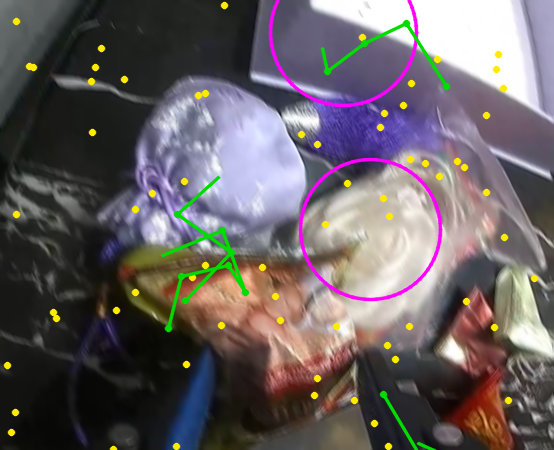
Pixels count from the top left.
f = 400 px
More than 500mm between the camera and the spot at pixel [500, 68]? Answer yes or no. No
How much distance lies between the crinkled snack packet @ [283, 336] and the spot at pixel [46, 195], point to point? I'd say 104mm.
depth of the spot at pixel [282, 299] Maybe 117mm.
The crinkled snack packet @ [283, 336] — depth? Somewhere near 112mm.
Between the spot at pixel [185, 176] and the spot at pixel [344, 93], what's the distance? The distance is about 92mm.
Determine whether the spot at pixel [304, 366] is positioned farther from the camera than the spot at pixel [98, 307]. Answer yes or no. No
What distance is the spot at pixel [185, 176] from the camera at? Somewhere near 120mm.
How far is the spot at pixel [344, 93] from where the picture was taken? Depth: 175mm.
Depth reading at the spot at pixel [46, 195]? Depth: 137mm.
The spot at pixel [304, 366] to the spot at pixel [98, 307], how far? About 82mm.
